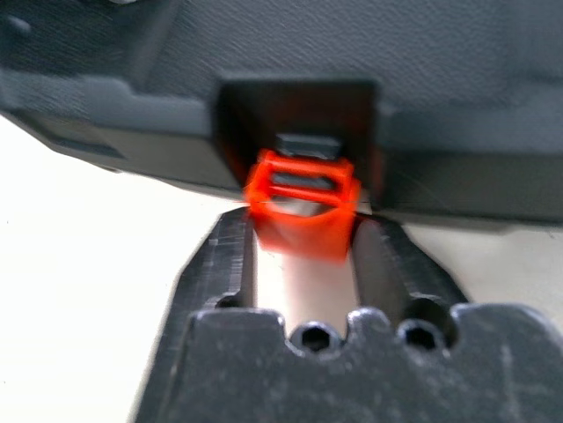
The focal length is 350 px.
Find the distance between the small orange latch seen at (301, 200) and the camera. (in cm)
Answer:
about 8.8 centimeters
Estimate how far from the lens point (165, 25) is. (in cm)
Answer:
about 7.5 centimeters
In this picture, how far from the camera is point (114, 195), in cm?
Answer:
about 14.5 centimeters
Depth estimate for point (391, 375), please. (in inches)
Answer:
about 1.8 inches
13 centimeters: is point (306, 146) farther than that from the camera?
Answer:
no
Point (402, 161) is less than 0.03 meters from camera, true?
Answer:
no
